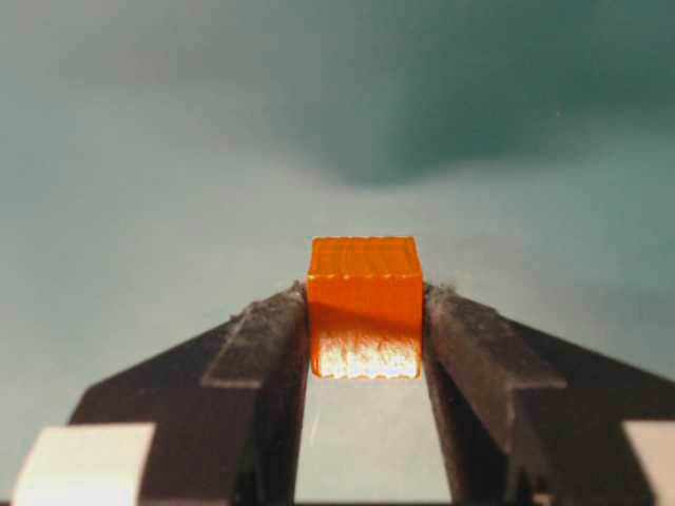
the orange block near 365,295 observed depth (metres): 0.132
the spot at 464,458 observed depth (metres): 0.120
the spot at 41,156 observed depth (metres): 0.187
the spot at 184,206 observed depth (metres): 0.192
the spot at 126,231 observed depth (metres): 0.196
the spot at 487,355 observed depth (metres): 0.102
